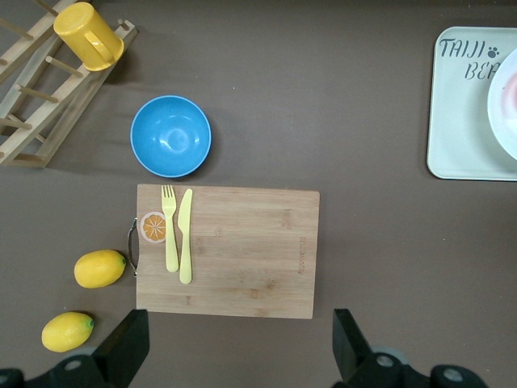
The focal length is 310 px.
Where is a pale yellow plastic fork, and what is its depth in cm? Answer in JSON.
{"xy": [167, 191], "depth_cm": 55.9}
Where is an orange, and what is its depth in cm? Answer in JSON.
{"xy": [153, 221], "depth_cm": 56.4}
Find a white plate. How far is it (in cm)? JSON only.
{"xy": [503, 86], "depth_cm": 55.8}
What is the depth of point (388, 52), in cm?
55.6
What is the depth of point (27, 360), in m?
0.597
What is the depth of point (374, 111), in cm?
56.3
